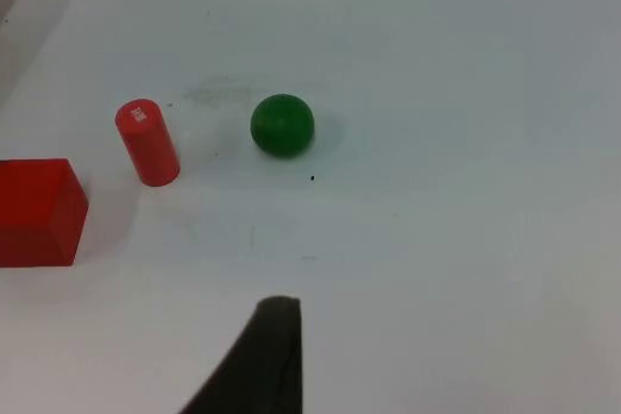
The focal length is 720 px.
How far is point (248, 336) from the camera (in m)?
0.098
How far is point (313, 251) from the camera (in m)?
0.458
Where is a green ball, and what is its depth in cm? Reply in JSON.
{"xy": [281, 119], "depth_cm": 48.6}
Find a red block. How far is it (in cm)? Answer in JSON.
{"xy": [27, 212], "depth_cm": 42.5}
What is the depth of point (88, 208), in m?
0.487
